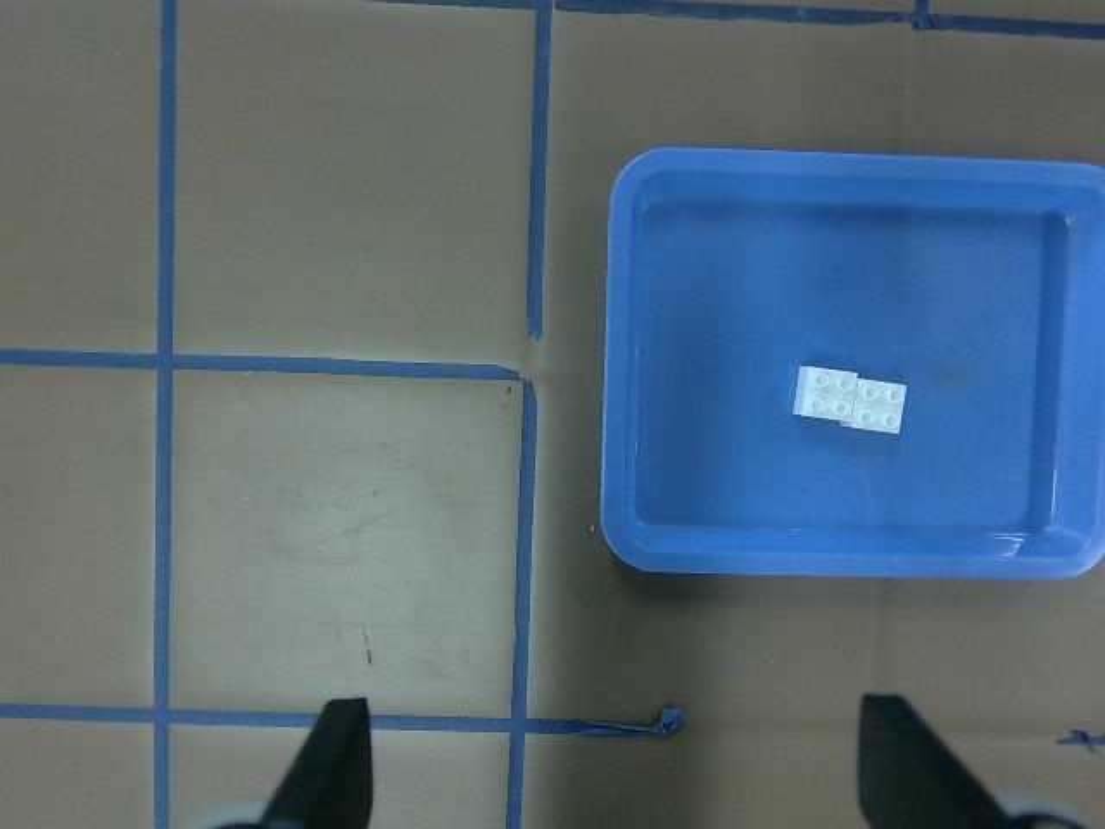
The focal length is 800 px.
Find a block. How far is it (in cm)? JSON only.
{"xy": [826, 389], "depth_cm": 51.8}
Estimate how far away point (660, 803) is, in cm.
55.4
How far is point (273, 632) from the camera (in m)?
0.54
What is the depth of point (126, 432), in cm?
53.2
